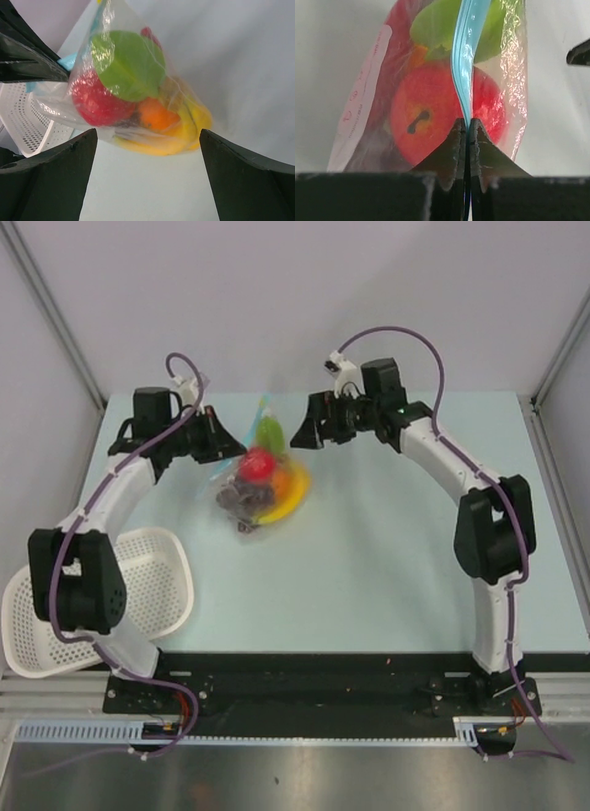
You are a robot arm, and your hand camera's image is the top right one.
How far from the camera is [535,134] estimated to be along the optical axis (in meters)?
0.476

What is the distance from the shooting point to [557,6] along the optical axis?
528 mm

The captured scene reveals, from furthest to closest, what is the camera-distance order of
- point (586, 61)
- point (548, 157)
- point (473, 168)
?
point (548, 157), point (586, 61), point (473, 168)

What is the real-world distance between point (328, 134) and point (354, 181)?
0.286 metres

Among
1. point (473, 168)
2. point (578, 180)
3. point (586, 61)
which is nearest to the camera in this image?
point (578, 180)

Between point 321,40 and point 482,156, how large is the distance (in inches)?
10.39

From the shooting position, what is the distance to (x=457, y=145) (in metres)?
0.106

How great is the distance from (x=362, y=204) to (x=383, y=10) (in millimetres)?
335

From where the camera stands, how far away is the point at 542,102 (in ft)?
1.605

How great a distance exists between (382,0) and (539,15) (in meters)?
0.301

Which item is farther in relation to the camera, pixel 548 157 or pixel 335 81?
pixel 548 157

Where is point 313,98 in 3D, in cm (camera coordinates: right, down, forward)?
(-12.9, -1.3, 29.5)

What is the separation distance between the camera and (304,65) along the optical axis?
291 mm

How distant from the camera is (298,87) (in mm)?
288

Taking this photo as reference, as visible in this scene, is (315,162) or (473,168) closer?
(473,168)

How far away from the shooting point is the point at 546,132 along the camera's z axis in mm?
494

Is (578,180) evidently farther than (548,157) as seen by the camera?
No

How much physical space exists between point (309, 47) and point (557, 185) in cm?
30.9

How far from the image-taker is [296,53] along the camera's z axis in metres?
0.288

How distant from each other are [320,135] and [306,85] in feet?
0.171

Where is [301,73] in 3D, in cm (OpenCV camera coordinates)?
(-13.9, -3.7, 29.0)

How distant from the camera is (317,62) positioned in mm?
298

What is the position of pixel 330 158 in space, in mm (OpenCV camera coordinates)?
(-112, 48, 298)
